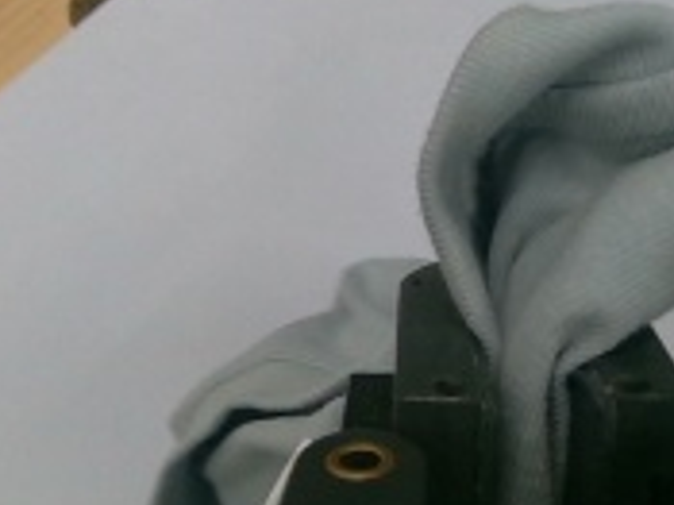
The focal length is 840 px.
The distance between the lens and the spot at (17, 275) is 13.3 inches.
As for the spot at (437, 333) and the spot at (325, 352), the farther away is the spot at (325, 352).
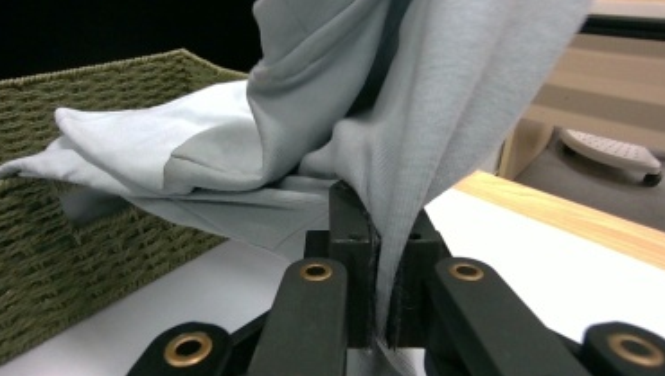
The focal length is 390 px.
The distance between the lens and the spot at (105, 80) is 18.2 inches.
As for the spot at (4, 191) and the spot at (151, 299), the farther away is the spot at (151, 299).
